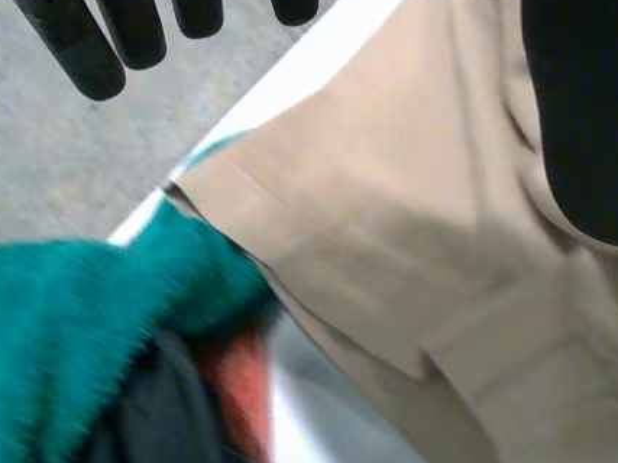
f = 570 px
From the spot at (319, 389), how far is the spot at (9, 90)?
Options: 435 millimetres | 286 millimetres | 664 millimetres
435 millimetres
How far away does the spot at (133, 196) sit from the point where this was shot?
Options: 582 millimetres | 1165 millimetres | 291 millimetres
582 millimetres
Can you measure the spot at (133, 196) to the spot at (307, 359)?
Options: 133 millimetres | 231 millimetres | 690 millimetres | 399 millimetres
399 millimetres
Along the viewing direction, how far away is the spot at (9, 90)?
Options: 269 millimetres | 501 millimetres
501 millimetres
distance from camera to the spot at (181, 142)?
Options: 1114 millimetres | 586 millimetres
586 millimetres
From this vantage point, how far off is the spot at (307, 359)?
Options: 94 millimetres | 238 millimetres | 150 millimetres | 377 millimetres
238 millimetres
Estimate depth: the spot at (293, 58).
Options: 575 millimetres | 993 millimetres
575 millimetres
